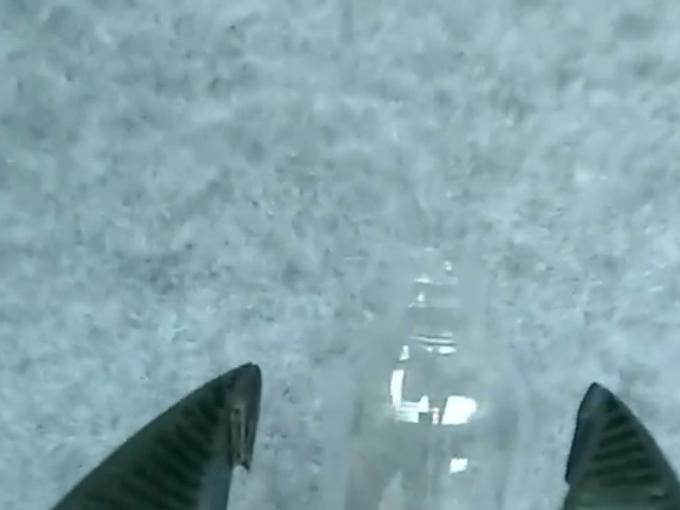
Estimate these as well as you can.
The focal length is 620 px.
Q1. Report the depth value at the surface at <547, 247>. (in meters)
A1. I'd say 0.140 meters.

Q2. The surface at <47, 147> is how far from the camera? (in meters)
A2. Maybe 0.128 meters.

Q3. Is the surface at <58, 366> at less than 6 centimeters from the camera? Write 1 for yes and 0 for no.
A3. 0

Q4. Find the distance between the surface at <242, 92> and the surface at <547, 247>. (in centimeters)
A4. Best guess: 7.4 centimeters.

